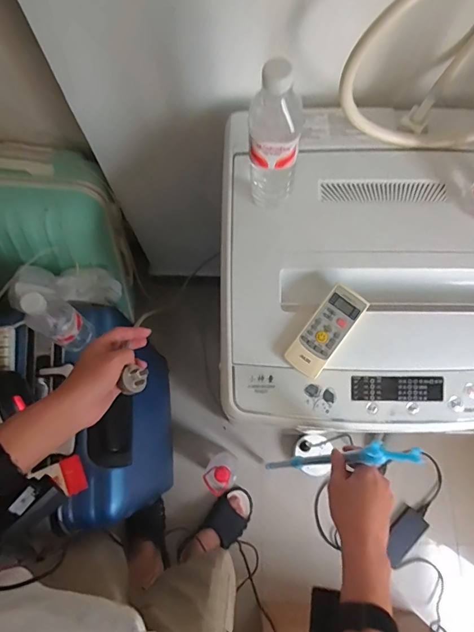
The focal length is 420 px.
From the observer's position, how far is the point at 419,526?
1.331 meters

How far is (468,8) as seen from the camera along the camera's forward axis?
0.569 meters

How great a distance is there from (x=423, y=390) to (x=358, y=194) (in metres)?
0.305

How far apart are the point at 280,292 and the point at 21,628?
454 mm

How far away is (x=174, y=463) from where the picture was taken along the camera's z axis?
4.490ft

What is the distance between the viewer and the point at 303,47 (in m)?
0.592

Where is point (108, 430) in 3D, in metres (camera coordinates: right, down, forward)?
(-0.238, 0.212, 0.787)

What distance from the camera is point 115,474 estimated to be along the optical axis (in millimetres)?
778

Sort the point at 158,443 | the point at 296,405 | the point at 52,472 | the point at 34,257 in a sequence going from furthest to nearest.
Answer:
the point at 158,443 > the point at 34,257 > the point at 52,472 > the point at 296,405

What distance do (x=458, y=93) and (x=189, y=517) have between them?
1.296 m

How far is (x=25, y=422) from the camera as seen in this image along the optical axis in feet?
1.446

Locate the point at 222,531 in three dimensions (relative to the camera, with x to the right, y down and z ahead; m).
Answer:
(-0.045, 0.668, 1.315)

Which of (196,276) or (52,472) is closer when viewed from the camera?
(52,472)

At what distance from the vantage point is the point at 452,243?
63.2 centimetres

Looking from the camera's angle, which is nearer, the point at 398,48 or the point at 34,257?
the point at 398,48

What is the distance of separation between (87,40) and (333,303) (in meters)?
0.627

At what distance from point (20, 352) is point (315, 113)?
680mm

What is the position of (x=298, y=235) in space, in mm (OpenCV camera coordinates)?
(91, -120, 633)

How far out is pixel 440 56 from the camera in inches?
25.08

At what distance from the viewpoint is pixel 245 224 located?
0.632 m

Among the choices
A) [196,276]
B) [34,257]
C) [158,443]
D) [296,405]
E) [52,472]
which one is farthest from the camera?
[196,276]

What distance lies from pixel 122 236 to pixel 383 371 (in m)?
0.765

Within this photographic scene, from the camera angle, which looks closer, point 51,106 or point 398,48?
point 398,48
